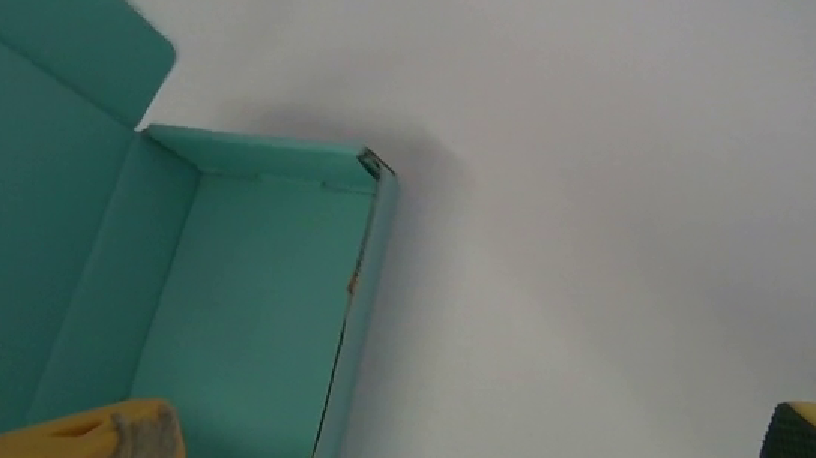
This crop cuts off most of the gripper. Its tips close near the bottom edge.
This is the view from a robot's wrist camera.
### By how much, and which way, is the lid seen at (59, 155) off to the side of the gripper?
Left 5.8 inches.

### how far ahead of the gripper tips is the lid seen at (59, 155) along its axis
5.0 inches.

